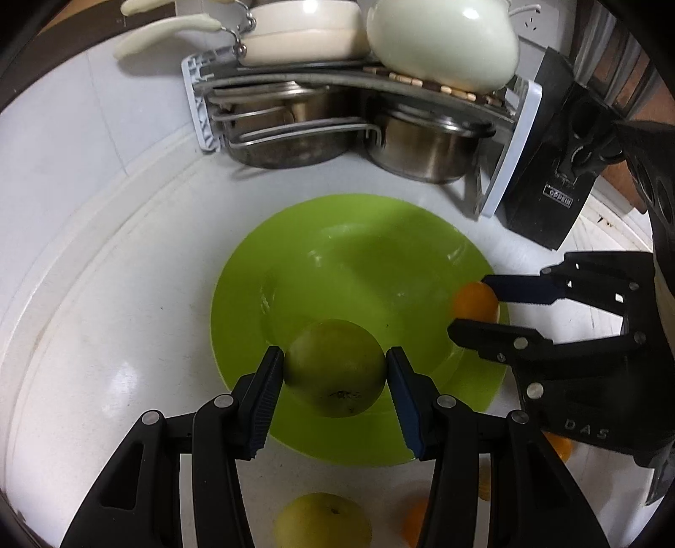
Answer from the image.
1. Find which of the green plate at [337, 235] and the green apple at [335, 369] lies farther from the camera.
green plate
2. Find which of the spot at pixel [328, 237] and the spot at pixel [441, 180] lies farther from the camera.
spot at pixel [441, 180]
3. Find which of the spot at pixel [203, 342] and the spot at pixel [422, 116] lies farther from the camera.
spot at pixel [422, 116]
4. Find which of the spot at pixel [341, 151] and the spot at pixel [424, 286] lies farther from the camera.
spot at pixel [341, 151]
5. From the camera, how far is the spot at pixel [361, 321]? (in inches) Digits only.
7.2
6. If I drew a straight line from the green plate at [337, 235] to the green apple at [335, 369], how long would it be? (in inches) Digits only.
5.7
